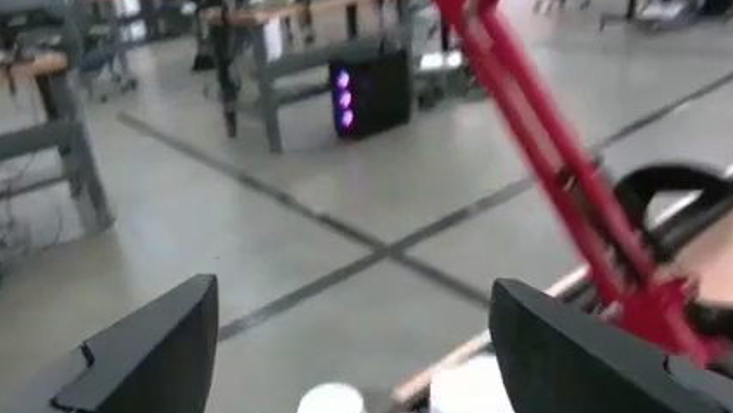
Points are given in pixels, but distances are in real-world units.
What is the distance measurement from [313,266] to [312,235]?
25.5 cm

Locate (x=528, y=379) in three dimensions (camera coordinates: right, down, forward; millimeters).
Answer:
(26, 28, 94)

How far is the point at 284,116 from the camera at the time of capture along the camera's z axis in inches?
158.92

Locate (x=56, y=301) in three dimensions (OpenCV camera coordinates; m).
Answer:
(-1.225, 0.376, 2.082)

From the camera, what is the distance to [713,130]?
9.825ft

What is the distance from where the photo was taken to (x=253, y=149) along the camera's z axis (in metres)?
3.50

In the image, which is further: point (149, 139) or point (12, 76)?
point (149, 139)

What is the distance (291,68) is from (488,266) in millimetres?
1818

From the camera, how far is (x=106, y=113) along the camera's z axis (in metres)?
4.77

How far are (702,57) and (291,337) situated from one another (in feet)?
12.67

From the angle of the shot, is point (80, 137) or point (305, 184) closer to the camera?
point (80, 137)

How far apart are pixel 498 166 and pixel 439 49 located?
1.77 m

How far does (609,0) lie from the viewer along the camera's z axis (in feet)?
18.18

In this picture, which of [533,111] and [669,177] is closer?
[533,111]

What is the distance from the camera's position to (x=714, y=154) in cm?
273.5

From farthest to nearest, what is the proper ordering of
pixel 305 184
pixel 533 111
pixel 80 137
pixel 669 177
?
pixel 305 184 → pixel 80 137 → pixel 669 177 → pixel 533 111

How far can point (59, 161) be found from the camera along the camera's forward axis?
9.051 feet

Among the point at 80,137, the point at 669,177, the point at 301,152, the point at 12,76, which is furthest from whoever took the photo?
the point at 301,152

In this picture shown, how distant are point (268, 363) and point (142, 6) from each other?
5036mm

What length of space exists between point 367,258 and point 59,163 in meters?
1.74

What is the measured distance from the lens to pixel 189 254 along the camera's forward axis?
92.16 inches

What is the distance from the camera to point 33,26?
255.3cm

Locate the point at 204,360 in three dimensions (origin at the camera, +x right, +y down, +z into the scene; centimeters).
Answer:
(-2.8, 2.6, 9.3)
